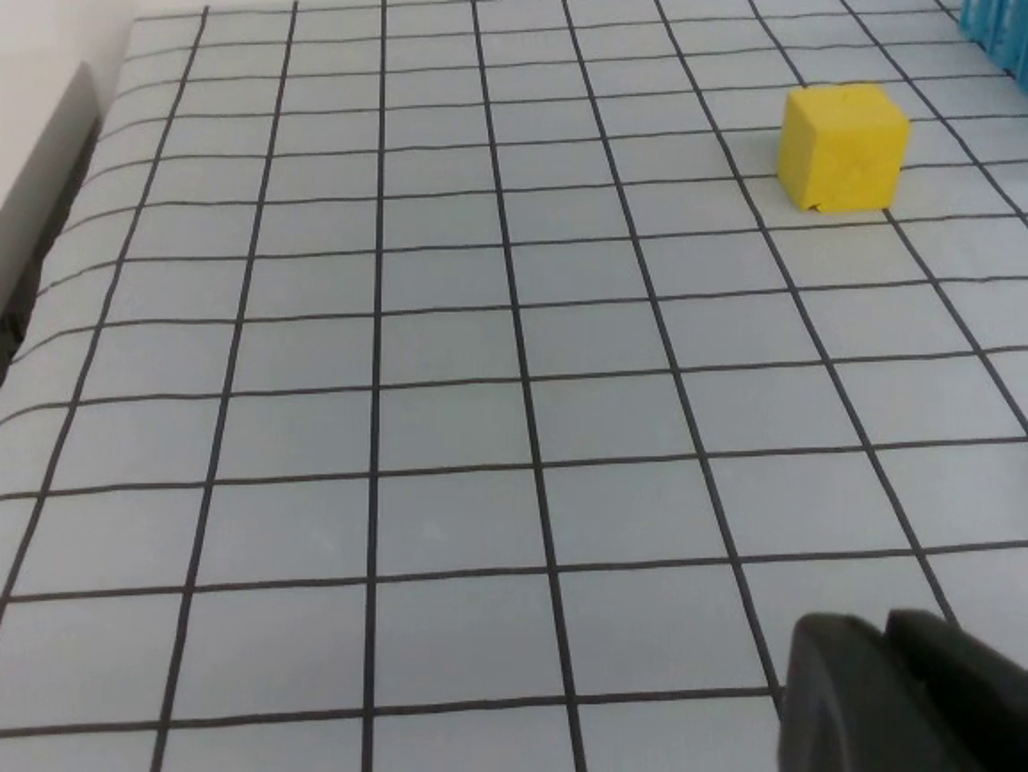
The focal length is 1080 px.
<question>What depth would a depth sensor at the camera report for the yellow cube, in inches?</question>
<answer>around 17.1 in</answer>
<question>In the real world, how wide is the yellow cube, in inches?</question>
<answer>around 2.0 in</answer>
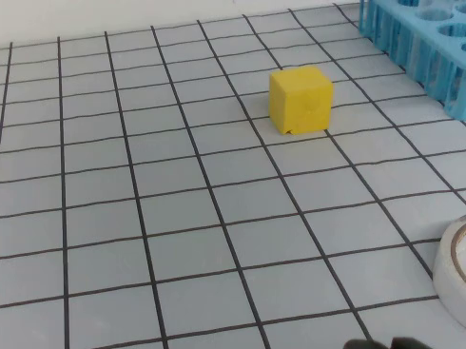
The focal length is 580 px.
<question>What depth would a depth sensor at the camera report for the yellow cube, in inches?</question>
<answer>around 17.5 in</answer>
